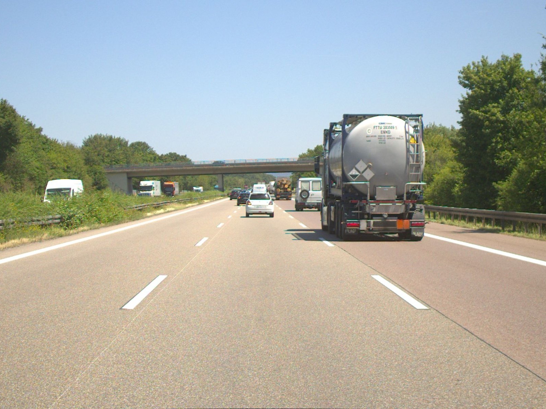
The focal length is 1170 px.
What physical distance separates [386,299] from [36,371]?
7.51 metres

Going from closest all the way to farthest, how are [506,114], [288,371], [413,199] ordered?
1. [288,371]
2. [413,199]
3. [506,114]

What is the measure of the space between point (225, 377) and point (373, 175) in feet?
83.6

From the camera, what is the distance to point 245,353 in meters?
11.1

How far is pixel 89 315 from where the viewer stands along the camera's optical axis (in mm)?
14203

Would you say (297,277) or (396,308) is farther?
(297,277)

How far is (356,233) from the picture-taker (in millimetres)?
35053

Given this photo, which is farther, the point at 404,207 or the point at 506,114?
the point at 506,114

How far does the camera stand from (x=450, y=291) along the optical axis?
1767 centimetres

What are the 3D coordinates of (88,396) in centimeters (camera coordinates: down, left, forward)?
(141, 136, 864)

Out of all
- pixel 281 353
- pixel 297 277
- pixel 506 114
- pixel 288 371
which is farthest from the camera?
pixel 506 114

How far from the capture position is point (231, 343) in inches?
463

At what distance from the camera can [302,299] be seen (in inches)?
643

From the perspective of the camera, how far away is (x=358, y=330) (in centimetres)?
1273

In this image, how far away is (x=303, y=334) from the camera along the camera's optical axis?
41.0 feet

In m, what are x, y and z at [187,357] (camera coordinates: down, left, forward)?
(1.38, 0.78, 10.59)

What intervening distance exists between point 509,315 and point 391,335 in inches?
101

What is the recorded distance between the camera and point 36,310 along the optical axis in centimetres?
1478

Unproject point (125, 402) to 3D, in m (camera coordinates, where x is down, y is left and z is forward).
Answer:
(1.42, 1.07, 8.42)

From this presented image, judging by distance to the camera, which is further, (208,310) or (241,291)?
(241,291)

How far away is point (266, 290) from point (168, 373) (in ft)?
26.5

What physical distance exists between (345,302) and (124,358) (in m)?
5.90

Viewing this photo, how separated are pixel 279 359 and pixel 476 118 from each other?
54.7 meters
